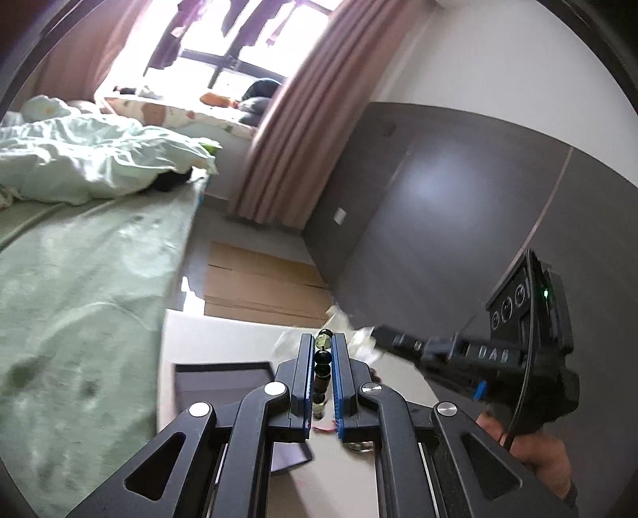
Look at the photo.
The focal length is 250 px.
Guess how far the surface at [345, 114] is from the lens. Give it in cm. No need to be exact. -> about 135 centimetres
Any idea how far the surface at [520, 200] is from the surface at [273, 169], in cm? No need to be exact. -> about 135 centimetres
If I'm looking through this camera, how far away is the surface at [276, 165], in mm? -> about 1412 millimetres
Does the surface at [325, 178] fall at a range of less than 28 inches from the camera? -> no
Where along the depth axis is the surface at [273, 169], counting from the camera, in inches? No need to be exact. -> about 56 inches
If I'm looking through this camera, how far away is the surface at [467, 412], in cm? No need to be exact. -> about 57 centimetres
